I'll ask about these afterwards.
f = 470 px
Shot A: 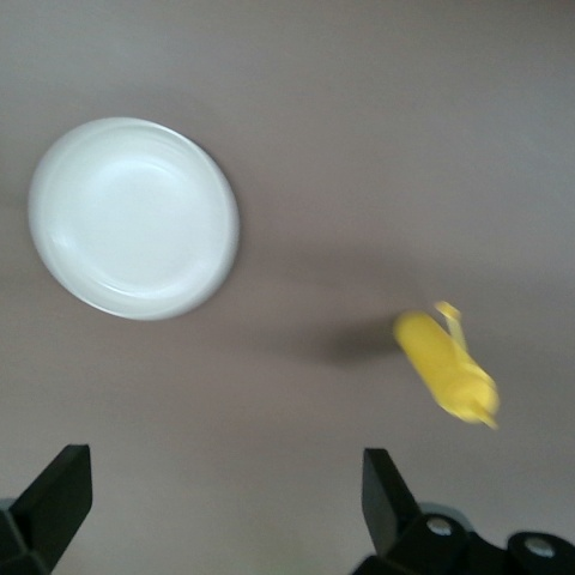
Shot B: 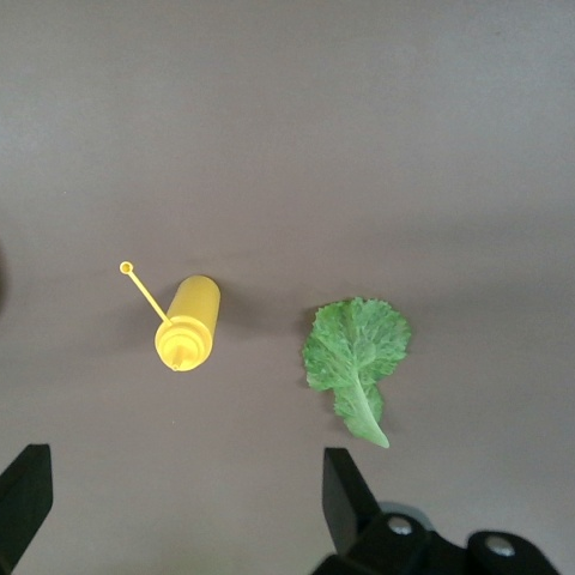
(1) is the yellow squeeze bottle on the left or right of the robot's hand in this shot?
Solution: left
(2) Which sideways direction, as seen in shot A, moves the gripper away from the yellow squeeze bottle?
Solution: left
